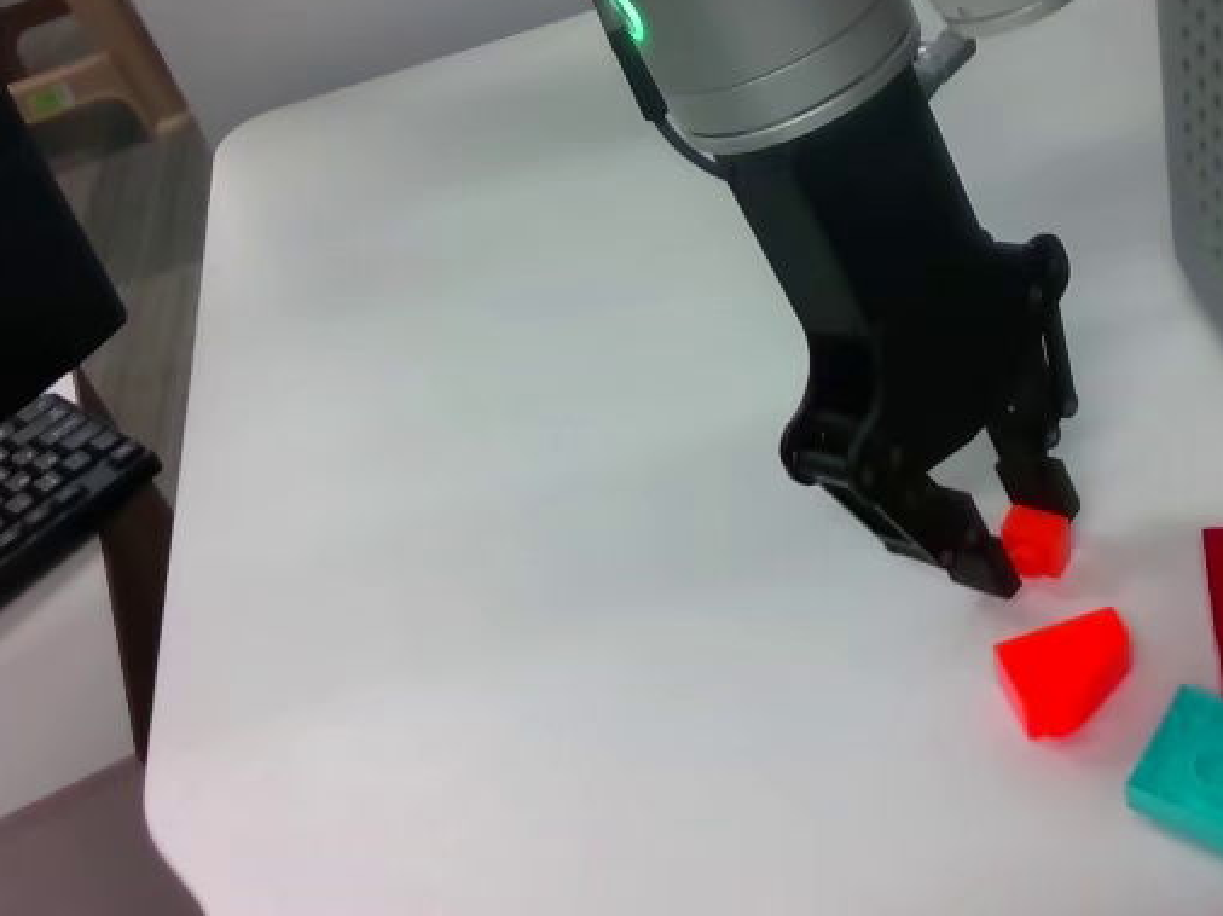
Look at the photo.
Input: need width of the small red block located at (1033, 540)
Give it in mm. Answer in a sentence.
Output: That'd be about 17 millimeters.
